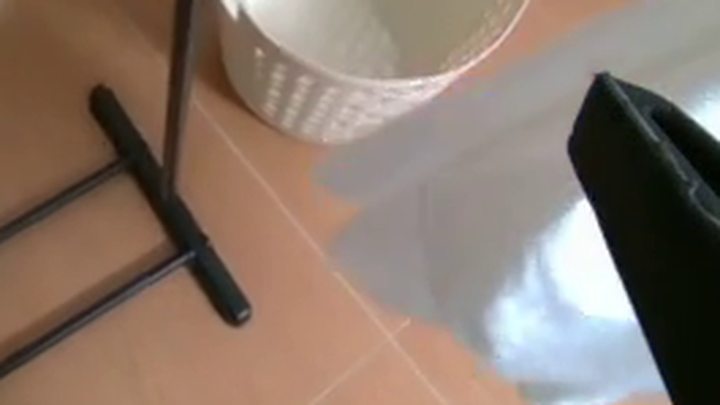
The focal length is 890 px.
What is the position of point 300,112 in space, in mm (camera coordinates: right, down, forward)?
(-84, -124, 1229)

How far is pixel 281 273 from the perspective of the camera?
1.297m

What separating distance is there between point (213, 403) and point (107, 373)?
0.151 meters

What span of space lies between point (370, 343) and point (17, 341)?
49.4cm

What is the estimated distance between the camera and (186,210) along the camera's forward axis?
1.263 metres

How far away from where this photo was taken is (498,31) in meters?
1.140

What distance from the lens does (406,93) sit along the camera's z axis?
1137mm

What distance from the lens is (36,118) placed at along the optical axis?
50.30 inches

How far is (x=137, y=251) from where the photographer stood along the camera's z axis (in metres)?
1.255

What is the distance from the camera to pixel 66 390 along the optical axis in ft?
3.872

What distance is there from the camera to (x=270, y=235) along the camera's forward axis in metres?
1.311

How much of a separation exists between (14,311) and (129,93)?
1.209 ft

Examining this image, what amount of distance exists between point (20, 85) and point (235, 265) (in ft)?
1.398

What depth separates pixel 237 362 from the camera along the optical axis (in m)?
1.245

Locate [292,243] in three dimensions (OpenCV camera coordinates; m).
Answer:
(-0.102, 0.058, 1.315)

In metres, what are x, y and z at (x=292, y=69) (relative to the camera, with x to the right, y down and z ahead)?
(-0.085, -0.165, 1.099)

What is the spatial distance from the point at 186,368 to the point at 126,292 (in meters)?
0.134

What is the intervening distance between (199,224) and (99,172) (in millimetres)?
165
